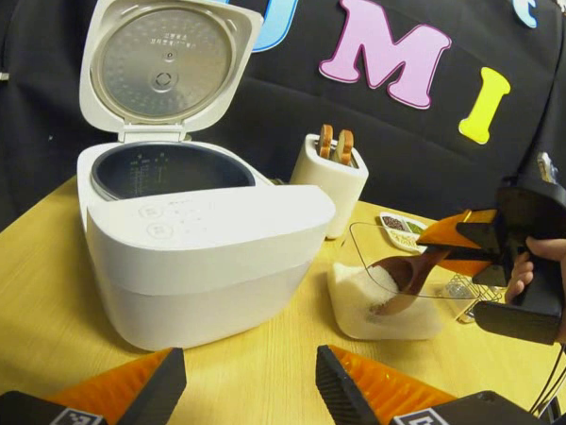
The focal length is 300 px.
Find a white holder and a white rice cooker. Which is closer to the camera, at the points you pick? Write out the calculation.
White holder: at (340, 178), depth ~ 49.1 cm
White rice cooker: at (205, 236), depth ~ 20.6 cm
Depths: 20.6 < 49.1
Answer: white rice cooker
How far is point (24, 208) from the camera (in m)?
0.761
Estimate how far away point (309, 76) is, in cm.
64.6
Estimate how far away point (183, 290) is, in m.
0.216
